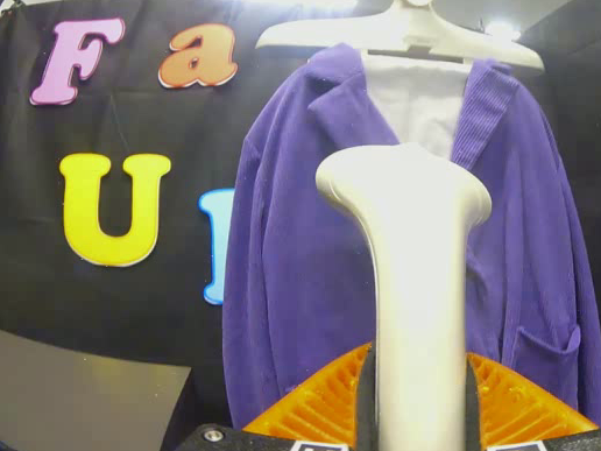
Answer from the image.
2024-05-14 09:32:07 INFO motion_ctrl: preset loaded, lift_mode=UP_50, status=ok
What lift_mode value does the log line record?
UP_50
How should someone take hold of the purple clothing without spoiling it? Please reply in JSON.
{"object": "purple jacket", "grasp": "hold it gently by the shoulders or lapel", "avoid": "pulling hard on the pocket or creasing the ribbed fabric"}
Judging by depth only, is the point at (418, 101) nearer to the viewer than the point at (418, 310)?
No.
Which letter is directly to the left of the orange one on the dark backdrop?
The pink letter F is to the left of the orange letter.
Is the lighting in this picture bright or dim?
It is brightly lit, with glaring lights along the top edge.
